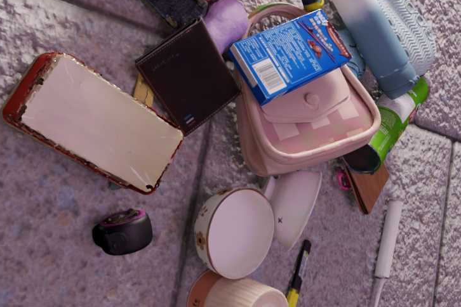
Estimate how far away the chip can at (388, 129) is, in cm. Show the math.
Edge pixels: (422, 76), (356, 173)
Physical span across the view ≈ 19.6 cm
Apparent span = √((422 − 356)² + (173 − 76)²) = 117 px
Focal length ≈ 580 px
Distance from the camera = focal length × physical span / apparent span = 580 × 19.6 / 117 = 97.2 cm
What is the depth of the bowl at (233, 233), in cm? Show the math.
Edge pixels: (234, 188), (233, 279)
Physical span across the view ≈ 11.7 cm
Apparent span = √((234 − 233)² + (279 − 188)²) = 91 px
Distance from the camera = focal length × physical span / apparent span = 580 × 11.7 / 91 = 74.6 cm
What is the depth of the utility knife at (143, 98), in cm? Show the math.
Edge pixels: (154, 45), (119, 188)
Physical span across the view ≈ 17.3 cm
Apparent span = √((154 − 119)² + (188 − 45)²) = 147 px
Distance from the camera = focal length × physical span / apparent span = 580 × 17.3 / 147 = 68.3 cm
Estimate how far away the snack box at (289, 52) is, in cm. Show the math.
Edge pixels: (242, 77), (336, 30)
Physical span across the view ≈ 13.9 cm
Apparent span = √((336 − 242)² + (77 − 30)²) = 105 px
Distance from the camera = focal length × physical span / apparent span = 580 × 13.9 / 105 = 76.8 cm
